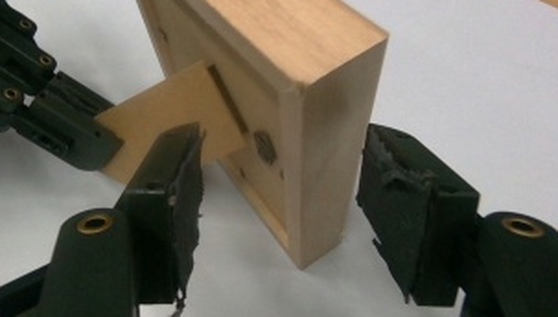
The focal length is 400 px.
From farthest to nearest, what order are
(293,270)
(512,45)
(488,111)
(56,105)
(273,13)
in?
(512,45), (488,111), (293,270), (56,105), (273,13)

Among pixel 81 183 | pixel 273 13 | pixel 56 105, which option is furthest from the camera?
pixel 81 183

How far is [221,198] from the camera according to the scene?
0.20 metres

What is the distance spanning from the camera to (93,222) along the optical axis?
0.07m

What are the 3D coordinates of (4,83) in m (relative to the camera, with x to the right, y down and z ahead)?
(-0.110, -0.030, 0.149)

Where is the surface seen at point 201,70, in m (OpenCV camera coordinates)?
(-0.026, -0.030, 0.132)

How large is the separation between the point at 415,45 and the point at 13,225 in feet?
0.88

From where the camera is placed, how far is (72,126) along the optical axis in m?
0.16

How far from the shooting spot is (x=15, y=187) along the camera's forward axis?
201 millimetres

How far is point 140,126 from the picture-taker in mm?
167

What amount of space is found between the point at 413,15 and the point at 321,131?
0.824 feet

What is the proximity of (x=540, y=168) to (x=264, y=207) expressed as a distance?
148 mm

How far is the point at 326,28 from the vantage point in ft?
0.27

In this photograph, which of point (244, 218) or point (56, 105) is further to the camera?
point (244, 218)

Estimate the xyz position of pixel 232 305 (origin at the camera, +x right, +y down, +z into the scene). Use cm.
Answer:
(-2.0, 6.2, 17.3)

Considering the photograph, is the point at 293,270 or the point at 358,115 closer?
the point at 358,115

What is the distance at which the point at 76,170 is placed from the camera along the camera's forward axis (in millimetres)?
208

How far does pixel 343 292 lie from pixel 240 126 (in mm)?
85

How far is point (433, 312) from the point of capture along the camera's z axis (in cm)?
17.6

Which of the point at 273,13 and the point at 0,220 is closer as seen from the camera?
the point at 273,13

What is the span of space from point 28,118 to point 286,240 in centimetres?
12.1

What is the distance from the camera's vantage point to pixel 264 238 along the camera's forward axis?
192 millimetres

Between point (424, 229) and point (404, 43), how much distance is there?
232 mm
